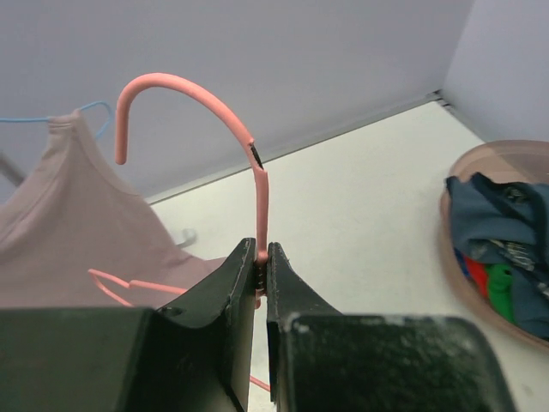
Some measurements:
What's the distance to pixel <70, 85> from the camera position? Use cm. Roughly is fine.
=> Pixel <70, 85> appears at a camera distance of 57 centimetres.
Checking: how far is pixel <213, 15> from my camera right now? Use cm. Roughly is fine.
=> The distance between the lens and pixel <213, 15> is 58 centimetres.
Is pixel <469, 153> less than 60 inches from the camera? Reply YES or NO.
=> YES
